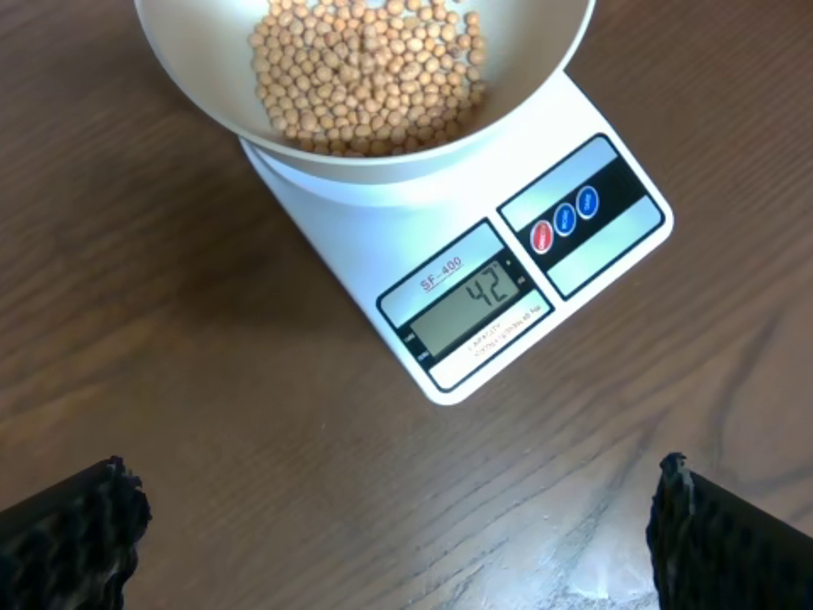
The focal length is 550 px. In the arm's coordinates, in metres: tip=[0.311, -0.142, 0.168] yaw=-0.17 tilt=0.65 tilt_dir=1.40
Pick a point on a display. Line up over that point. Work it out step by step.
Display: at (486, 290)
Going straight down, the gripper lands at: (397, 444)
Offset right in the picture: about 0.041 m
Offset up in the picture: about 0.072 m
Picture right, in the arm's axes = (cos(yaw), sin(yaw)) = (cos(-0.17), sin(-0.17)) = (0.986, -0.169)
Picture up, in the arm's axes = (-sin(yaw), cos(yaw)) = (0.169, 0.986)
Move = offset right * picture right + offset up * picture up = 0.041 * (0.986, -0.169) + 0.072 * (0.169, 0.986) = (0.053, 0.064) m
Target = tip + move = (0.311, -0.142) + (0.053, 0.064) = (0.364, -0.078) m
Length of the move = sqrt(0.053^2 + 0.064^2) = 0.083 m
Lined up already (within 0.02 m)? 0.083 >= 0.02, so no
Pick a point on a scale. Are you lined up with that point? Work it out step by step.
Scale: at (486, 244)
Going straight down, the gripper lands at: (397, 444)
Offset right in the picture: about 0.042 m
Offset up in the picture: about 0.093 m
Picture right, in the arm's axes = (cos(yaw), sin(yaw)) = (cos(-0.17), sin(-0.17)) = (0.986, -0.169)
Picture up, in the arm's axes = (-sin(yaw), cos(yaw)) = (0.169, 0.986)
Move = offset right * picture right + offset up * picture up = 0.042 * (0.986, -0.169) + 0.093 * (0.169, 0.986) = (0.057, 0.085) m
Target = tip + move = (0.311, -0.142) + (0.057, 0.085) = (0.368, -0.057) m
Length of the move = sqrt(0.057^2 + 0.085^2) = 0.102 m
Lined up (within 0.02 m)? 0.102 >= 0.02, so no
